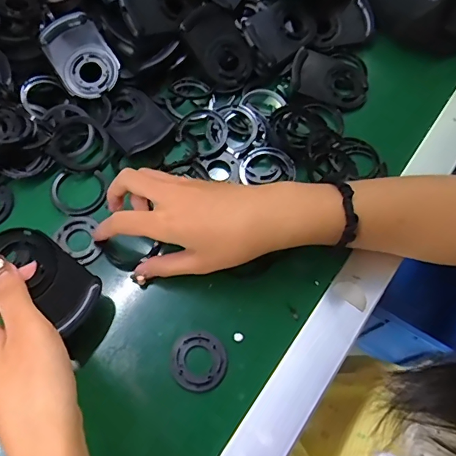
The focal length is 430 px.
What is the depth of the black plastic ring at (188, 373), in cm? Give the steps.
Opposite edges: (200, 331), (200, 393)
Physical size ≈ 4.8 cm
Apparent size = 393 - 331 = 62 px
Depth = focal length * physical size / apparent size = 430 * 4.8 / 62 = 33.3 cm
